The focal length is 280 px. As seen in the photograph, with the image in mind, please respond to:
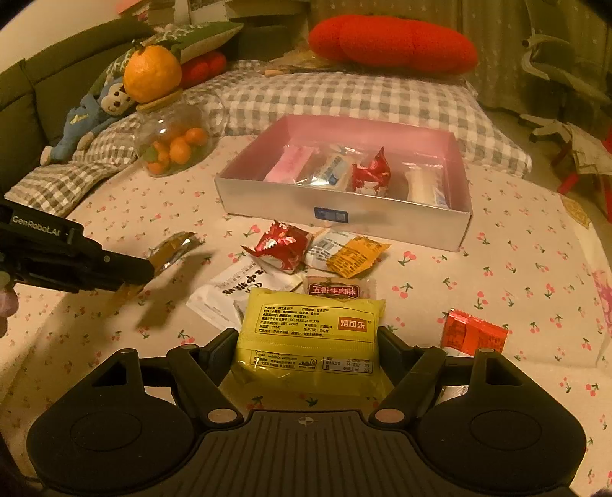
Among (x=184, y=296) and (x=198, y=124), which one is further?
(x=198, y=124)

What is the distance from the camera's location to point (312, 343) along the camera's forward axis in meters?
0.123

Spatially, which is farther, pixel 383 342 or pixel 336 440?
pixel 383 342

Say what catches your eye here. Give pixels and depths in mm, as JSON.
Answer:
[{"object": "wide yellow packet", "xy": [312, 325], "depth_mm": 129}, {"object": "white packet", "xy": [237, 287], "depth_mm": 216}, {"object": "pink box", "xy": [344, 210], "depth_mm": 254}, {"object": "brown biscuit pack", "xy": [337, 289], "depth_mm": 184}, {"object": "red-and-white packet", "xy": [472, 333], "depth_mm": 174}, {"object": "gold packet", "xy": [172, 247], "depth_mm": 215}]

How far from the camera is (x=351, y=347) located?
122 millimetres

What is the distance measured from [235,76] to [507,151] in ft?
2.361

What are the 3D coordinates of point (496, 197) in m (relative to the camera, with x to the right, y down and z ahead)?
(0.240, -0.084, 0.296)

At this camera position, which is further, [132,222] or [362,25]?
[362,25]

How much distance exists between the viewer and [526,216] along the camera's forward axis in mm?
269

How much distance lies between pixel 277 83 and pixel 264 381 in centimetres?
51.7

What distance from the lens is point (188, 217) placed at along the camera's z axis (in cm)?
32.3

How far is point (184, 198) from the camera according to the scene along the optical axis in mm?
355

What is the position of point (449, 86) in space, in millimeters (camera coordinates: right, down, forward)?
(280, -349, 431)

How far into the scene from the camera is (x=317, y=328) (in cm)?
12.8

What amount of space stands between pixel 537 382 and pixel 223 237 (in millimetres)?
321

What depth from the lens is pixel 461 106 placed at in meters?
0.355

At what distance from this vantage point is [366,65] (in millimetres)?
478

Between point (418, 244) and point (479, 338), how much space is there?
11.0cm
